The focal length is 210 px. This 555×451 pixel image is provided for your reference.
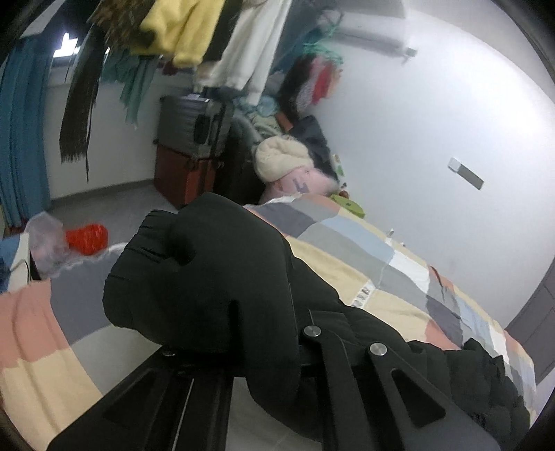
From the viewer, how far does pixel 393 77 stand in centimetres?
118.7

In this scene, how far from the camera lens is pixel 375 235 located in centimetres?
76.4

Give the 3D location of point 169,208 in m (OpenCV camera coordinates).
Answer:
(-0.797, -0.195, 1.524)

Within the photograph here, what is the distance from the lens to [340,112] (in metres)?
1.541

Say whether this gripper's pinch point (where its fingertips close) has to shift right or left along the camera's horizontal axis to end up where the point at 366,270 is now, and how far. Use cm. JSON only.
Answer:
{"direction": "right", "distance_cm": 25.6}

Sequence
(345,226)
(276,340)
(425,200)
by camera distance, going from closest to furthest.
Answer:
(276,340)
(345,226)
(425,200)

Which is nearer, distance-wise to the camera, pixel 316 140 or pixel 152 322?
pixel 152 322

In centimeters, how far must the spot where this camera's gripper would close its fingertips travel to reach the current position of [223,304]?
6.4

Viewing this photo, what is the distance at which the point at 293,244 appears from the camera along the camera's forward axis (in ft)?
1.702

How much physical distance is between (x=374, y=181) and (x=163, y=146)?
1709 millimetres

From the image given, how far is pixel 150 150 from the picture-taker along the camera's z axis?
147.2 cm

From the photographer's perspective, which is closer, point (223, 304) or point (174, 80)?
point (223, 304)

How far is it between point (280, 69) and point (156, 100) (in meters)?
0.979

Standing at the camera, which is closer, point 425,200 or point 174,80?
point 174,80

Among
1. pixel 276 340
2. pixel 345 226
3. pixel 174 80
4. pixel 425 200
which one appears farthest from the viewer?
pixel 425 200

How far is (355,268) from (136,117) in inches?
45.60

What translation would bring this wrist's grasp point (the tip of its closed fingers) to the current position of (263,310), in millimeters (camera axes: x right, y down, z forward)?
(-3, -8, -59)

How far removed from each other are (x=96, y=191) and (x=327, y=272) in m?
1.768

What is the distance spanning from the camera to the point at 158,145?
145.9cm

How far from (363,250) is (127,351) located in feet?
2.114

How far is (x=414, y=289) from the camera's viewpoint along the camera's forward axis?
0.541 m

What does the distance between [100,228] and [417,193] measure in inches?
86.27

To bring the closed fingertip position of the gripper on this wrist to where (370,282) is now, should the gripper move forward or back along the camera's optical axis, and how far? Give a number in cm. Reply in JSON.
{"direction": "forward", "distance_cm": 36.4}

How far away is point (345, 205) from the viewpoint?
1500 mm

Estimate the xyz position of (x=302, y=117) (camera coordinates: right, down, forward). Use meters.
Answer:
(0.264, -1.011, 1.658)

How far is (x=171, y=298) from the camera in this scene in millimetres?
72

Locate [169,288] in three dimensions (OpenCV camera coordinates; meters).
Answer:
(-0.040, 0.021, 0.074)
